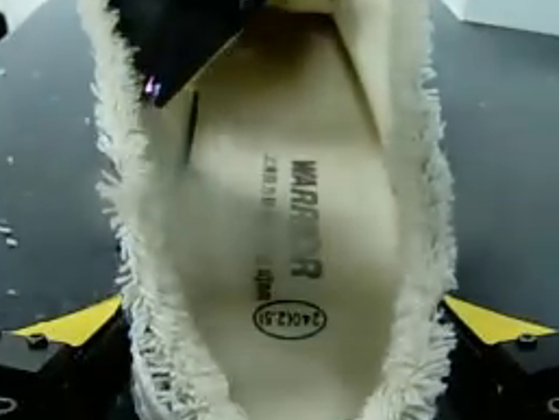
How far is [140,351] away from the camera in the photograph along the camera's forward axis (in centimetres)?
8.3

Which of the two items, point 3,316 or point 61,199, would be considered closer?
point 3,316

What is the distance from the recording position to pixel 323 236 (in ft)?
0.41

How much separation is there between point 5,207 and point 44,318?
59mm

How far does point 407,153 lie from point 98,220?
11.3cm

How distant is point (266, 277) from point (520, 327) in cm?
6.3

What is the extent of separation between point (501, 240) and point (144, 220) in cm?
13.0

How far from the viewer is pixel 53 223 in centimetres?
15.6

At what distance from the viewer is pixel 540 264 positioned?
150mm

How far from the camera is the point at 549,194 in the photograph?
179mm

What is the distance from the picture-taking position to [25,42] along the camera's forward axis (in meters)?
0.28

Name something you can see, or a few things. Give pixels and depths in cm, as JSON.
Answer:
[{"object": "insole", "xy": [296, 220], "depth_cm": 12.8}]

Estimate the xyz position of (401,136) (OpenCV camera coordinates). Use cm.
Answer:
(2.7, -1.6, 9.9)

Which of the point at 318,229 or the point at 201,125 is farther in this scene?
the point at 201,125

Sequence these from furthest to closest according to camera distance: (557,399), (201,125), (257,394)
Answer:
(201,125) → (257,394) → (557,399)

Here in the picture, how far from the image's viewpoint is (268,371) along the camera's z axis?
0.327 feet

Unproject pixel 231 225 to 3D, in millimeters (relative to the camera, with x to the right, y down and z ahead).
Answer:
(-13, 4, 128)

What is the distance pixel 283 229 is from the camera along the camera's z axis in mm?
127
